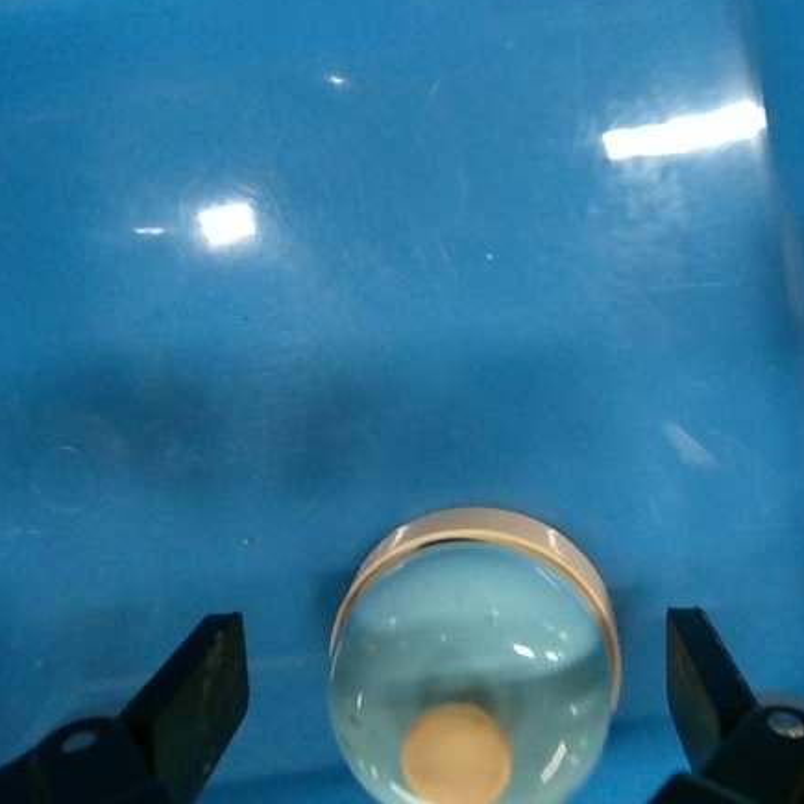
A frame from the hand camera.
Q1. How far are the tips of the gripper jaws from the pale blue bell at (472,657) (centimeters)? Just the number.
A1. 2.9

